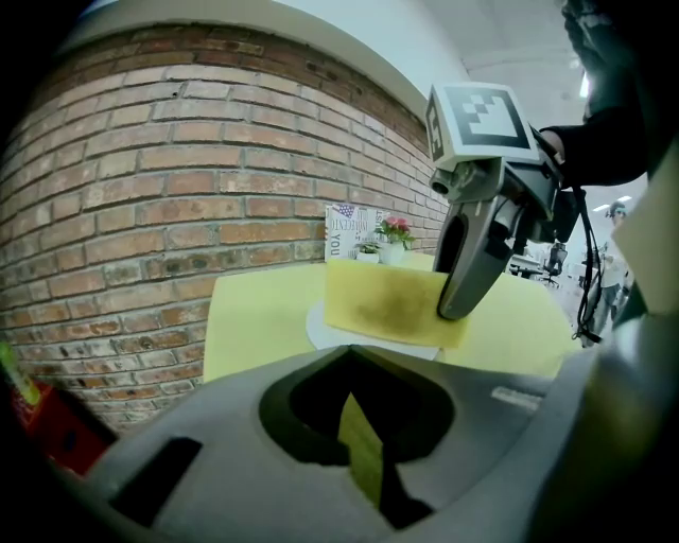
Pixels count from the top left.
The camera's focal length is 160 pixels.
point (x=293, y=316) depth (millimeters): 204
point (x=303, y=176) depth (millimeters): 386
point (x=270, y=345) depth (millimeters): 150
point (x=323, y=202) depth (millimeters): 440
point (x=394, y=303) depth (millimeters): 145
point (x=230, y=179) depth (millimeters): 285
